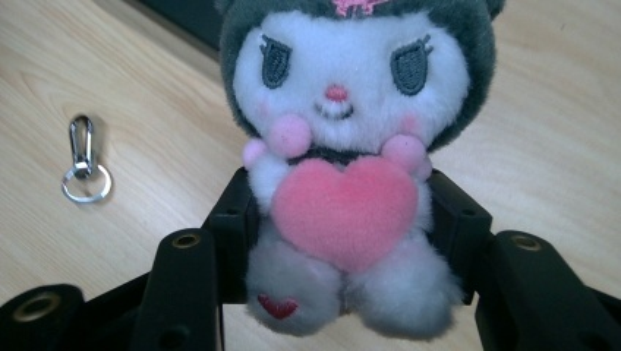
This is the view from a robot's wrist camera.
Q: If a robot that mixes up left and right were told to grab the one on the right in this view, which of the plush toy or the metal clip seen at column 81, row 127 would it grab?
A: The metal clip
Q: Sweeping your eyes across the image from left to right, which do you reach first, the pink heart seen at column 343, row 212 or the metal clip?
A: The metal clip
